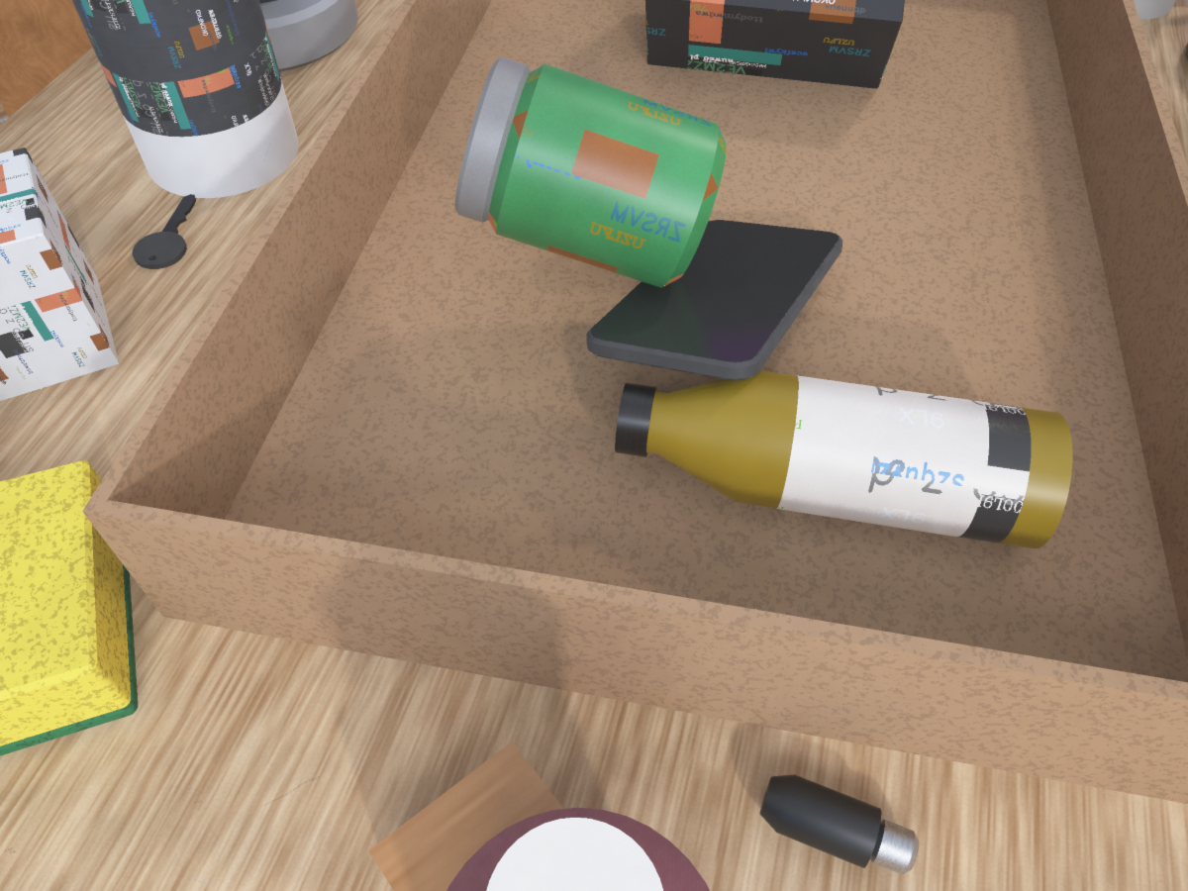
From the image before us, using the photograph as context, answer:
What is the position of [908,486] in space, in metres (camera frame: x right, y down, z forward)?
(0.120, 0.016, 0.357)

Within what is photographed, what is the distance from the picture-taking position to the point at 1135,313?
0.449 m

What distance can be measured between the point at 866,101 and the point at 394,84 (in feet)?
0.959

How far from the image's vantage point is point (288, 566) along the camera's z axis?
1.033 ft

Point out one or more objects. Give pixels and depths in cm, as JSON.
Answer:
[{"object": "phone", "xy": [721, 302], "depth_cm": 41.5}, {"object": "key", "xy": [165, 241], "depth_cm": 50.5}]

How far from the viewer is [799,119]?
0.577 metres

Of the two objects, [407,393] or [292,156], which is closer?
[407,393]

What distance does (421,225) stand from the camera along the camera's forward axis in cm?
51.4

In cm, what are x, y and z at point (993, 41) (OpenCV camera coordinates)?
(27.1, -27.4, 63.4)

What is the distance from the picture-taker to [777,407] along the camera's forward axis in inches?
14.30

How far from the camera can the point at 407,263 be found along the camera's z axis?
49.4cm

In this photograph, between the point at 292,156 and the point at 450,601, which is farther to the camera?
the point at 292,156

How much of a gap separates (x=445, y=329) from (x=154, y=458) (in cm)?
16.5

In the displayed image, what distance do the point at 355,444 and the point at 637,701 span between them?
0.564 ft

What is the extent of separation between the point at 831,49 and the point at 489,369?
0.308 m

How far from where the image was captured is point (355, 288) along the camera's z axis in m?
0.483

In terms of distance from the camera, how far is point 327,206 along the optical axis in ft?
1.473

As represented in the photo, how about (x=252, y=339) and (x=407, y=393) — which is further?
(x=407, y=393)
